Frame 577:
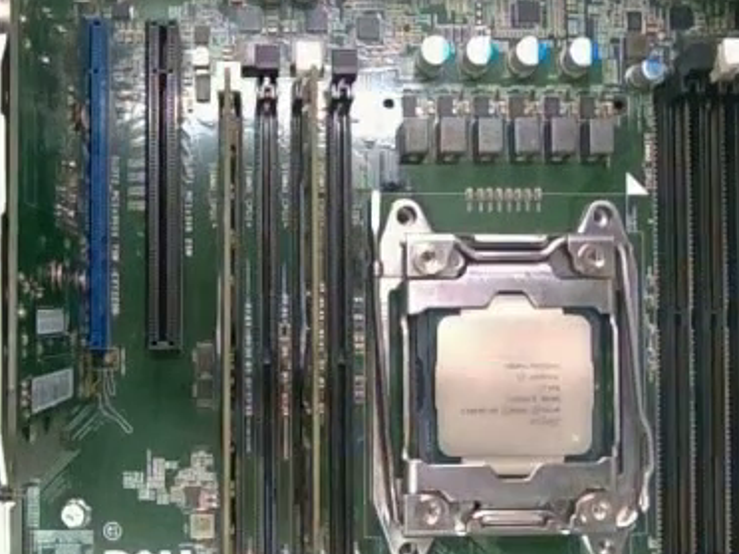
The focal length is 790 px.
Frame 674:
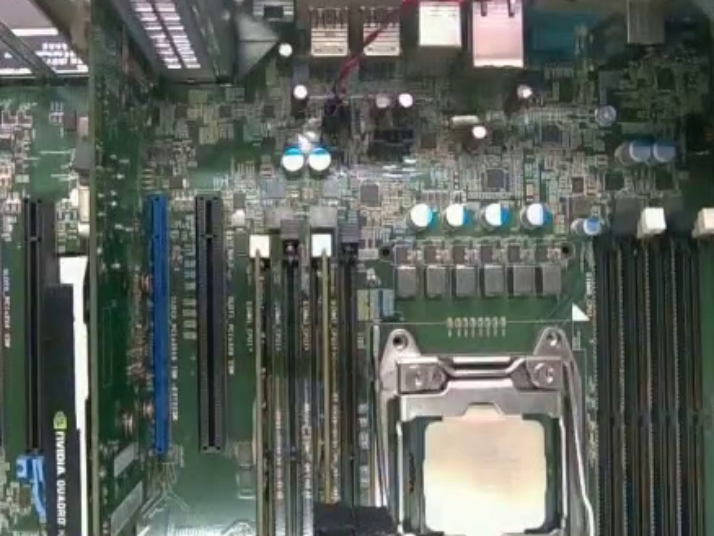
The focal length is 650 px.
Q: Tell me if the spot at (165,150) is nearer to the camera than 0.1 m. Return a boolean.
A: False
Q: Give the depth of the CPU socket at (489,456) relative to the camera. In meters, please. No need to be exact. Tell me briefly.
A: Roughly 0.23 m.
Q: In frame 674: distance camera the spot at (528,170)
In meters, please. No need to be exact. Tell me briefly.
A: Looks like 0.24 m.
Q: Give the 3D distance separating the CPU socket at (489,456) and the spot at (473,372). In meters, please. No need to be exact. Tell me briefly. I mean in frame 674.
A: 0.03 m
